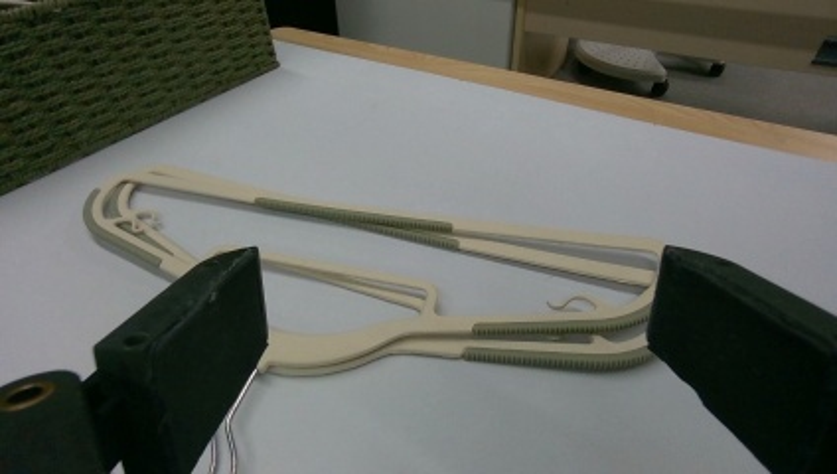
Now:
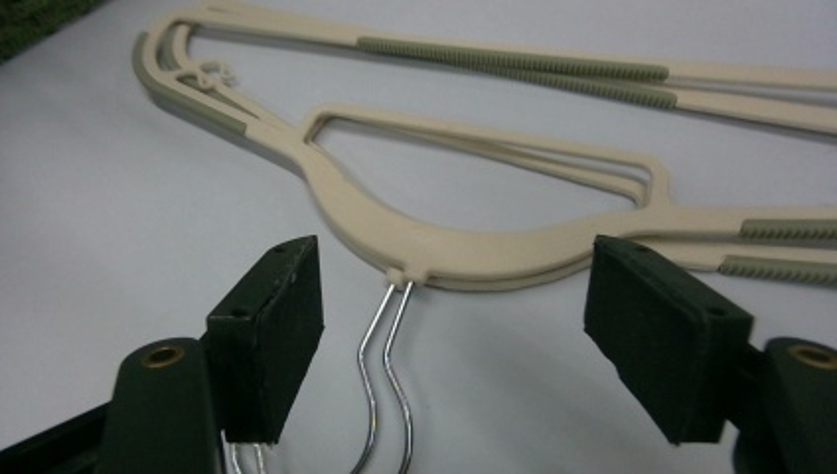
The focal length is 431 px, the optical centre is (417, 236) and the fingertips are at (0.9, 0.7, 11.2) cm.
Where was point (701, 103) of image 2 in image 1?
[474, 247]
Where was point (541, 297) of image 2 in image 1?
[344, 378]
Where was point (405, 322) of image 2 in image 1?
[248, 398]
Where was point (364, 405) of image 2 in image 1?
[206, 456]
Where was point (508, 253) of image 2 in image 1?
[325, 348]
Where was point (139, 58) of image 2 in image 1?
[89, 208]
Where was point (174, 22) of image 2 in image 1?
[122, 182]
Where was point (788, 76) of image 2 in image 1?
[528, 230]
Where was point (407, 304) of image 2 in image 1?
[250, 386]
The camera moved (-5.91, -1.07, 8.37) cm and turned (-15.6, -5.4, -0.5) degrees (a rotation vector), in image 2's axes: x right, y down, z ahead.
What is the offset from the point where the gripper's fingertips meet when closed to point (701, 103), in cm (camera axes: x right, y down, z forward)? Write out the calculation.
Same point in image 1: (474, 247)
Lens distortion: small
Corrected for the turn = (474, 247) rotated by (15.6, 5.4, 0.5) degrees = (519, 127)
Parallax in x = 519 − 701 = -182 px
Pixels from centre = 519 − 417 = 102 px
Depth = (focal length × move right − pixels from centre × move ahead) / parallax = (431 × (-5.91) − 102 × 8.37) / (-182) = (-2547.21 − 853.74) / (-182) = -3400.95 / (-182) = 18.7 cm
Right of the camera ≈ 12.5 cm
Down from the camera ≈ -5.8 cm
From the fingertips = (right, down, depth) − fingertips = (12.5, -5.8, 18.7) − (0.9, 0.7, 11.2) = (11.6, -6.5, 7.5) cm
Would closing now pinch that exact spot? no
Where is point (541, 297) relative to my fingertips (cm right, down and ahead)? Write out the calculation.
Same point in image 1: (344, 378)
Lens distortion: small
Corrected for the turn = (344, 378) rotated by (15.6, 5.4, 0.5) degrees = (387, 254)
Parallax in x = 387 − 541 = -154 px
Pixels from centre = 387 − 417 = -30 px
Depth = (focal length × move right − pixels from centre × move ahead) / parallax = (431 × (-5.91) − (-30) × 8.37) / (-154) = (-2547.21 − (-251.1)) / (-154) = -2296.11 / (-154) = 14.9 cm
Right of the camera = (x − centre x) × depth / focal length = (541 − 417) × 14.9 / 431 = 4.3 cm
Down from the camera = (y − centre y) × depth / focal length = (297 − 236) × 14.9 / 431 = 2.1 cm
From the fingertips = (right, down, depth) − fingertips = (4.3, 2.1, 14.9) − (0.9, 0.7, 11.2) = (3.4, 1.4, 3.7) cm
Would closing now pinch that exact spot? no
